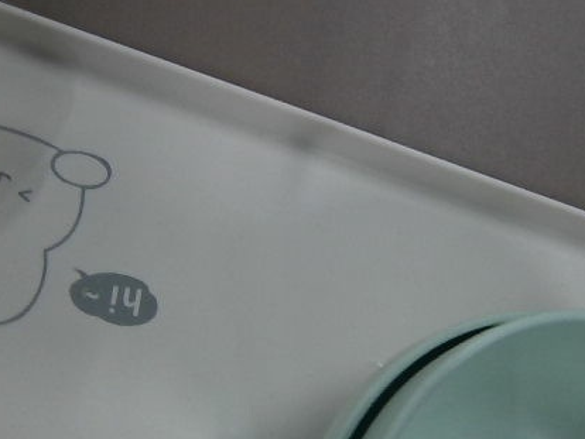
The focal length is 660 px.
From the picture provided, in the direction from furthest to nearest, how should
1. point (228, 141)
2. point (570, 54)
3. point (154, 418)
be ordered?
point (570, 54), point (228, 141), point (154, 418)

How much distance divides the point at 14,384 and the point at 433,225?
0.155 m

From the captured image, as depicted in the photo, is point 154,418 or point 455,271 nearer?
point 154,418

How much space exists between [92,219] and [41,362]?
0.160 feet

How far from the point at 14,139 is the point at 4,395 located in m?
0.083

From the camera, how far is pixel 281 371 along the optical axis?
0.226 metres

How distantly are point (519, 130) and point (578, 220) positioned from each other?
4.3cm

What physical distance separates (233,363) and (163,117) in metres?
0.089

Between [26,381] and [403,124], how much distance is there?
0.161m

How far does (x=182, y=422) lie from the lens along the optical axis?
0.217 m

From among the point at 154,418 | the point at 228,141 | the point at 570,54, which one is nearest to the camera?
the point at 154,418

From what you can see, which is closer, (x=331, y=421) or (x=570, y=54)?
(x=331, y=421)

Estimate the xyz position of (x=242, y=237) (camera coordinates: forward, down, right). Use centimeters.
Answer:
(23.1, 0.6, -1.8)

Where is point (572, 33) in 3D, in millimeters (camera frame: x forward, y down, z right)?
(279, -79, 119)

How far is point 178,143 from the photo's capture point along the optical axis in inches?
9.13

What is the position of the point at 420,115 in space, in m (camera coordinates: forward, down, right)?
(0.257, -0.041, 0.050)

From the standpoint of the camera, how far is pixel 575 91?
27.4 centimetres

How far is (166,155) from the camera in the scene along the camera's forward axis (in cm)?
23.0

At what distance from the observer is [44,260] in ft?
0.708

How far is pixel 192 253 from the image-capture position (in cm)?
22.7

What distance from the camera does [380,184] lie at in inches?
9.67

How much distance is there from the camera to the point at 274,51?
0.248 metres
